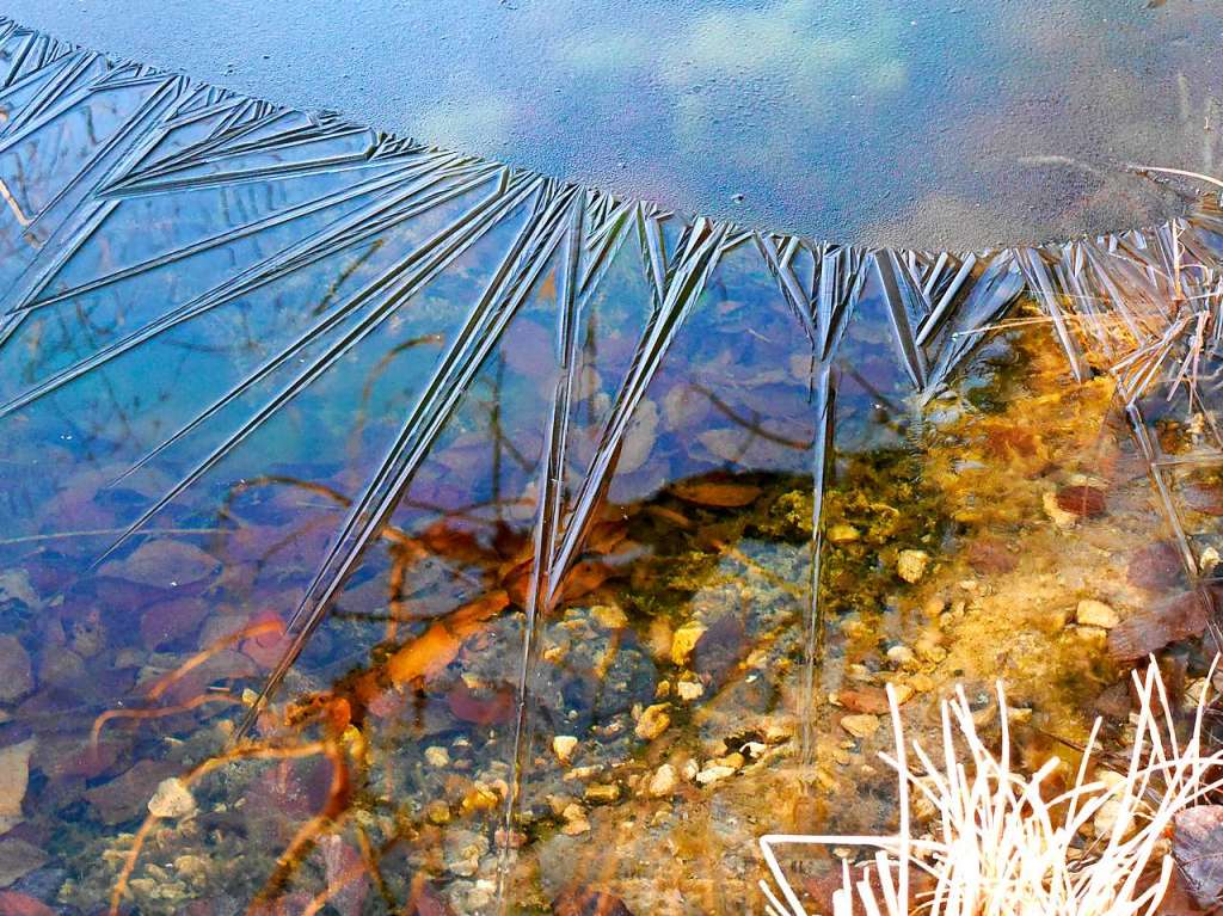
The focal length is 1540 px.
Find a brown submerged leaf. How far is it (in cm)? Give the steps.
Position in the image: (443, 640)
Endpoints: (391, 680), (505, 594)
Size in the image = sqrt((505 - 391)**2 + (680 - 594)**2) = 143 px
Real size ~ 9.0 cm
Distance from the camera = focal length * real size / size in the image = 1540 * 9.0 / 143 = 96.9 cm
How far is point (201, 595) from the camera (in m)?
0.985
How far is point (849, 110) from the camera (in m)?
1.275
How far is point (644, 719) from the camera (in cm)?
93.0
